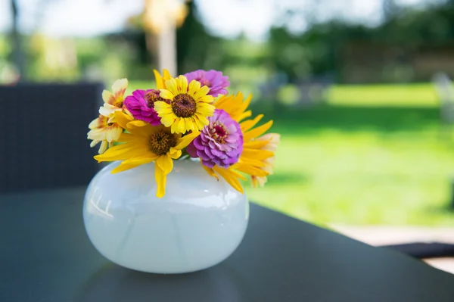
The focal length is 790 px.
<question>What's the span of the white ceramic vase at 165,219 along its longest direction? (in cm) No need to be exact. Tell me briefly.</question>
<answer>End to end, the white ceramic vase at 165,219 spans about 14 cm.</answer>
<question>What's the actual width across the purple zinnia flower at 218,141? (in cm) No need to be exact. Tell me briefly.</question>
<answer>The width of the purple zinnia flower at 218,141 is 4 cm.</answer>
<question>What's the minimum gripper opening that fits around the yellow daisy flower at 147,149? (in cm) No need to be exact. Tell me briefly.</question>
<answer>The yellow daisy flower at 147,149 is approximately 7 cm in width.</answer>
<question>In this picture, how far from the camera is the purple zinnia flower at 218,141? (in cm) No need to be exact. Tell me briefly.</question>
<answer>The purple zinnia flower at 218,141 lies at roughly 66 cm from the camera.</answer>
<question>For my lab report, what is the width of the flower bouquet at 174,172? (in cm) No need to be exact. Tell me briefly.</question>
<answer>Measured across, the flower bouquet at 174,172 comes to 15 cm.</answer>
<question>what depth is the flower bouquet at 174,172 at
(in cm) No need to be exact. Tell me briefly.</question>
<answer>From where the picture was taken, the flower bouquet at 174,172 is about 68 cm away.</answer>
